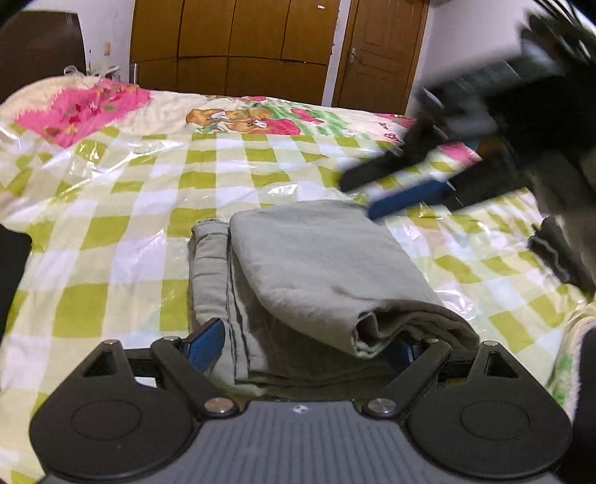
Can you see whether pixel (95, 297) or pixel (475, 244) is farther from the camera?
Pixel (475, 244).
What's the 3D distance pixel (111, 70) to pixel (362, 61), in inches?
About 93.1 inches.
Is it the case that pixel (111, 70) lies farther from the camera than pixel (441, 119)?
Yes.
